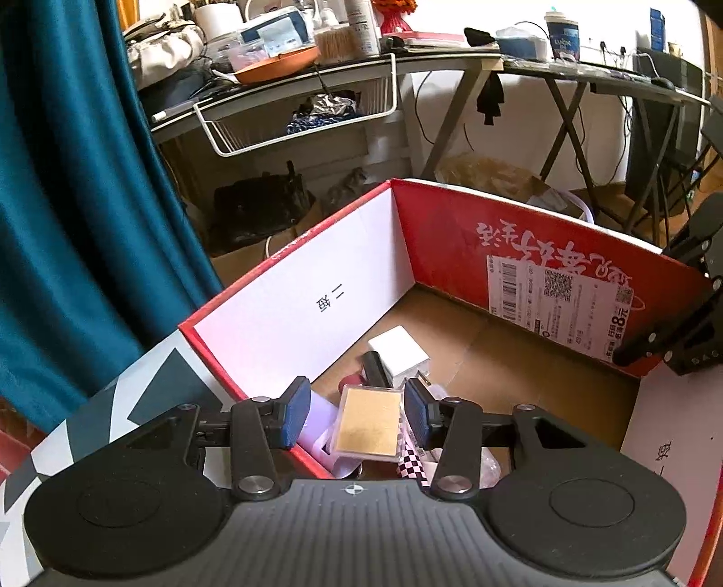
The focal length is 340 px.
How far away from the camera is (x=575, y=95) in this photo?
901 mm

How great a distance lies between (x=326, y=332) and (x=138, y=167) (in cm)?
37.4

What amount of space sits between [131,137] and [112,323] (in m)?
0.27

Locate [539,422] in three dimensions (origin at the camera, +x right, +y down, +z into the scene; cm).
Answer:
(5.1, 3.3, 8.0)

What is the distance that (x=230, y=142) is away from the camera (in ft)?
1.67

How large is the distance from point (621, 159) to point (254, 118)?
170.9cm

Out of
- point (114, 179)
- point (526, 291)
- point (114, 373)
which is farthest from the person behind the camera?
point (114, 373)

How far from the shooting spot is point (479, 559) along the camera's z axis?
1.56 inches

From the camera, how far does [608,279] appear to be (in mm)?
181

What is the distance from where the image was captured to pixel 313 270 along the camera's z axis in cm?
24.9

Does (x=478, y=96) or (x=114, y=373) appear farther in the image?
(x=478, y=96)

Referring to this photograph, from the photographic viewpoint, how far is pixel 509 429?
0.279 feet

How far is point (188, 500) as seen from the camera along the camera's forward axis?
5.1cm

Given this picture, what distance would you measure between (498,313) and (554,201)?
73.9 centimetres

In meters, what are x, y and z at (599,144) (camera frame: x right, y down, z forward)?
(1.131, -0.748, 1.126)

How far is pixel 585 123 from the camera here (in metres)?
1.06

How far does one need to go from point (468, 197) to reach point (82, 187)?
15.59 inches

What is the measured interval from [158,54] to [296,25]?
35.1 cm

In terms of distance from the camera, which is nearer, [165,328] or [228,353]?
[228,353]

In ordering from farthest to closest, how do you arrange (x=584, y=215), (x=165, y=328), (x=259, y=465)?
1. (x=584, y=215)
2. (x=165, y=328)
3. (x=259, y=465)

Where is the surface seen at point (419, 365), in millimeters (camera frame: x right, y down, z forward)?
(48, 45, 252)

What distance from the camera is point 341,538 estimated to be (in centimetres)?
4.6

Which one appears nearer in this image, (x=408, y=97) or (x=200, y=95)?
(x=200, y=95)
